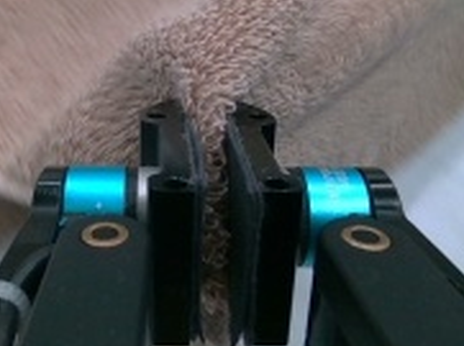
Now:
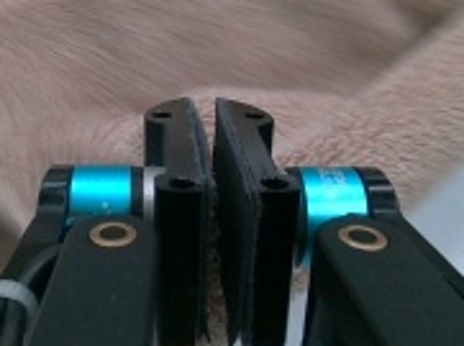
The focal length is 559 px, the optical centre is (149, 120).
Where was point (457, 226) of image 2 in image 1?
hidden
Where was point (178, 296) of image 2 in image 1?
on the gripper
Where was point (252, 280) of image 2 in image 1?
on the gripper
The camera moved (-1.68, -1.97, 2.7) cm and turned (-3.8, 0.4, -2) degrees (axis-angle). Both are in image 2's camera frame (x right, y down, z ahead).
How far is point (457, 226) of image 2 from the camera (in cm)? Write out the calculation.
Same point in image 1: hidden, so can't triangulate
Depth ≈ 18.2 cm
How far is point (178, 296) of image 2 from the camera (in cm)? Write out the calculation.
Same point in image 1: it moves with the camera, so can't triangulate
Depth ≈ 8.3 cm
